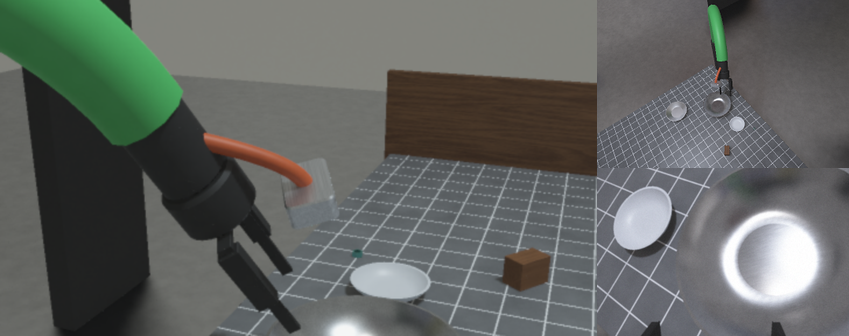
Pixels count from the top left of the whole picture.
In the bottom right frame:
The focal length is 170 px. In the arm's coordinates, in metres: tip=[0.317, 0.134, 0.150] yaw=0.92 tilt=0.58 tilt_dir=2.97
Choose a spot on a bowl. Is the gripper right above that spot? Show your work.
Bowl: at (643, 218)
Where the gripper would land: (737, 322)
Gap right in the picture ~ -0.146 m
Gap up in the picture ~ 0.135 m
Picture right, in the arm's axes = (cos(yaw), sin(yaw)) = (cos(0.92), sin(0.92)) = (0.606, 0.796)
Picture up, in the arm's axes = (-sin(yaw), cos(yaw)) = (-0.796, 0.606)
Move = gap right * picture right + gap up * picture up = -0.146 * (0.606, 0.796) + 0.135 * (-0.796, 0.606) = (-0.196, -0.034) m
New position = tip + move = (0.317, 0.134) + (-0.196, -0.034) = (0.121, 0.100) m
Length of the move = sqrt((-0.196)**2 + (-0.034)**2) = 0.199 m
Lined up (within 0.02 m)? 0.199 >= 0.02, so no
